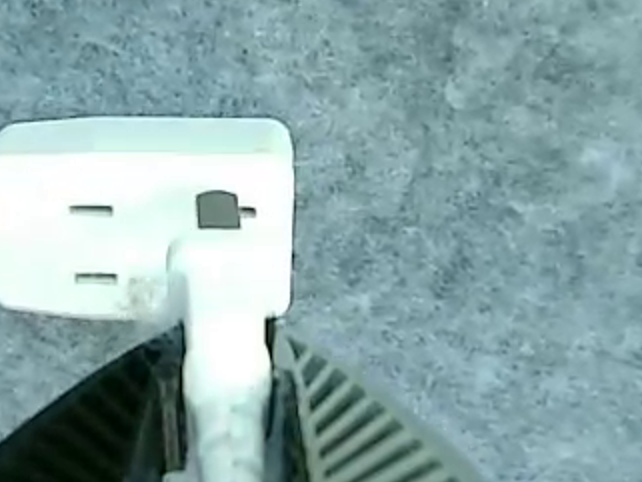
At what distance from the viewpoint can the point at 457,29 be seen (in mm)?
147

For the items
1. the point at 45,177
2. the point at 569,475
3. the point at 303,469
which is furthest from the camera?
the point at 569,475

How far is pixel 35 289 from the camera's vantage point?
0.145 metres

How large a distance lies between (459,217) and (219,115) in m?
0.046

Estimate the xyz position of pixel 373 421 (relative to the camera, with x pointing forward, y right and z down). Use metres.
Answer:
(0.111, 0.006, 0.022)

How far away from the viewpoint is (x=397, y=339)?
176 millimetres

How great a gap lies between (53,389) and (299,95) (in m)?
0.081

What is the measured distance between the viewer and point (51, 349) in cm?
17.7

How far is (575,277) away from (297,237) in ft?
0.168

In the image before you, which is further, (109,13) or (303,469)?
(109,13)

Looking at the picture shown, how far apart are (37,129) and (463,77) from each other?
7.0 cm

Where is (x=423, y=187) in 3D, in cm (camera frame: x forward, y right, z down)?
(16.1, 1.8, -1.0)

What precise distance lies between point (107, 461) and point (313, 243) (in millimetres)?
73

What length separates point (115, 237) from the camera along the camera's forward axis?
5.53 inches

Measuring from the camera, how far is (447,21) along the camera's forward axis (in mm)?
147

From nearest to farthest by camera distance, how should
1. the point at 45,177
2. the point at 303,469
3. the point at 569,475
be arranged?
the point at 303,469 < the point at 45,177 < the point at 569,475

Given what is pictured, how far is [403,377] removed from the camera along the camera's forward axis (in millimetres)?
180

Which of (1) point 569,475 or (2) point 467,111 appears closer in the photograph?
(2) point 467,111

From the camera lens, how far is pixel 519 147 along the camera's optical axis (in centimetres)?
15.7

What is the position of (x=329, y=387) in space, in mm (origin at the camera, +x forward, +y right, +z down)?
(118, 1, 19)

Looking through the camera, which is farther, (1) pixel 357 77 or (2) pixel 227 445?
(1) pixel 357 77

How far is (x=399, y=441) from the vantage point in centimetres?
10.7
